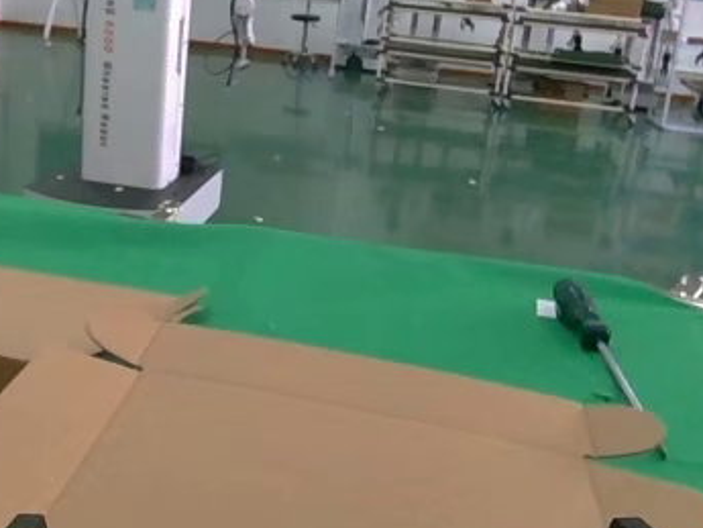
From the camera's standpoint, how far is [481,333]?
0.671 meters

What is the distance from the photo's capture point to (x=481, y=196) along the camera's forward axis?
3.965 m

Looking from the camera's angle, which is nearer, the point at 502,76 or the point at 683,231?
the point at 683,231

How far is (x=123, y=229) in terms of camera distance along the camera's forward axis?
781 millimetres

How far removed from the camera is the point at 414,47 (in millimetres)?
6105

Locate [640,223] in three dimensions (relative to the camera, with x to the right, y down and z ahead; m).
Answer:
(1.334, -0.196, 3.853)

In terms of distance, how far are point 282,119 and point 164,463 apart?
4644 millimetres

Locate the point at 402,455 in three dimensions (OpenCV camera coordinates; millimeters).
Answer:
(26, 102, 443)

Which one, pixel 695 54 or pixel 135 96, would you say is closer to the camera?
pixel 135 96

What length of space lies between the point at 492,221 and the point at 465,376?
10.120 feet

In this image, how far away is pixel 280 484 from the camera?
395 millimetres

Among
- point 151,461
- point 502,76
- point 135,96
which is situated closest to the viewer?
point 151,461

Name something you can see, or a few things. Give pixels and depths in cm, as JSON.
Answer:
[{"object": "raised lid", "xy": [304, 508], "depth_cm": 38.2}]

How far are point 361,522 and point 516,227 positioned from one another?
331.1 cm

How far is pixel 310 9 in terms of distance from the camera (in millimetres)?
6444

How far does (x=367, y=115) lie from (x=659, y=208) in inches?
77.52

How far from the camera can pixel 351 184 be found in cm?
389.3

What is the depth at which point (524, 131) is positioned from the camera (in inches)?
209.90
